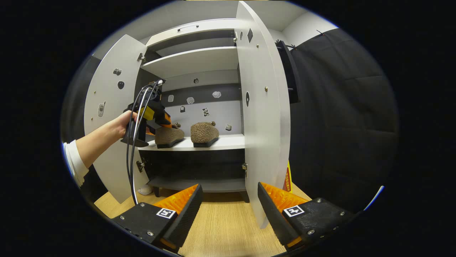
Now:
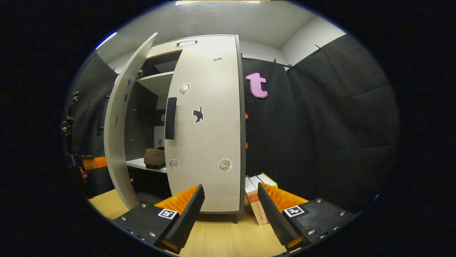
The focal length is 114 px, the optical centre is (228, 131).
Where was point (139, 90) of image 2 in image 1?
[144, 76]
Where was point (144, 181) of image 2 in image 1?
[156, 168]
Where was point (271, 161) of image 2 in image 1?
hidden
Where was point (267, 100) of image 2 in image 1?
hidden
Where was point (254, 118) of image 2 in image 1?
hidden
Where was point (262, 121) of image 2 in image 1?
hidden
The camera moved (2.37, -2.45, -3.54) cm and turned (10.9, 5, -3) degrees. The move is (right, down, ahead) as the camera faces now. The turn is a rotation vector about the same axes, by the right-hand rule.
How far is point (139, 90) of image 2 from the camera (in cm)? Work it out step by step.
In image 1: (144, 76)
Lens distortion: too large to triangulate
Depth by eye ≈ 45.8 cm
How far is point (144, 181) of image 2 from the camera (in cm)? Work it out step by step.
In image 1: (156, 168)
Lens distortion: too large to triangulate
Depth by eye ≈ 45.2 cm
